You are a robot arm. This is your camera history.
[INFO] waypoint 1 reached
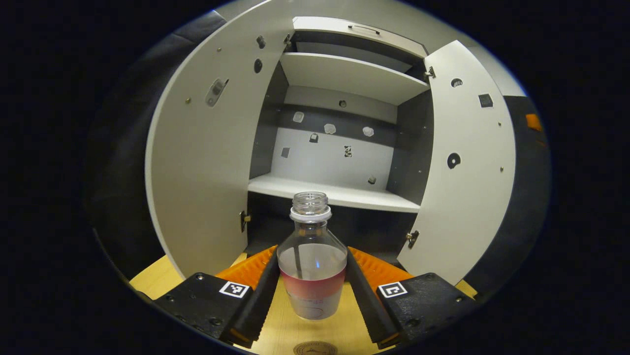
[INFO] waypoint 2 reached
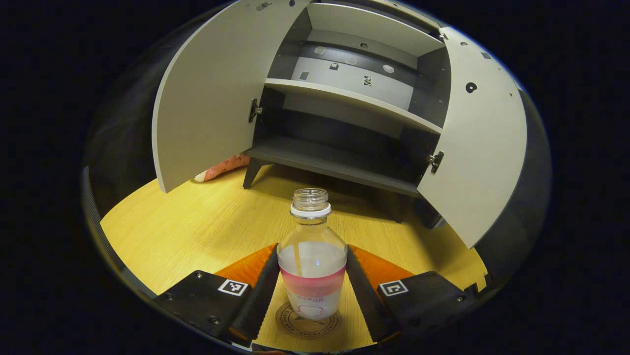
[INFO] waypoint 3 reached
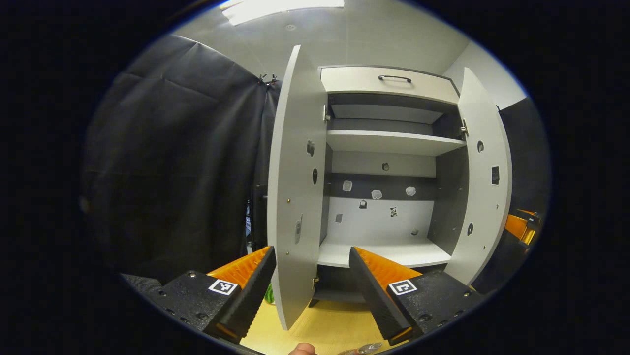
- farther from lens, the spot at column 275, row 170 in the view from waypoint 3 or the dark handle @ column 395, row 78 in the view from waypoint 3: The dark handle @ column 395, row 78 in the view from waypoint 3.
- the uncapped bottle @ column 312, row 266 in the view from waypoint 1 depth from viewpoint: 10 cm.
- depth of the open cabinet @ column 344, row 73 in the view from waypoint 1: 42 cm.
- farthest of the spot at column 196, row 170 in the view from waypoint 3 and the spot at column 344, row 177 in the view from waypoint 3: The spot at column 344, row 177 in the view from waypoint 3.
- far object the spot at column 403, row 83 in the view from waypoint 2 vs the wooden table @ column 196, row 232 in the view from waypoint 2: The spot at column 403, row 83 in the view from waypoint 2.
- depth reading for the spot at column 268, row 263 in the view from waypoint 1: 10 cm.
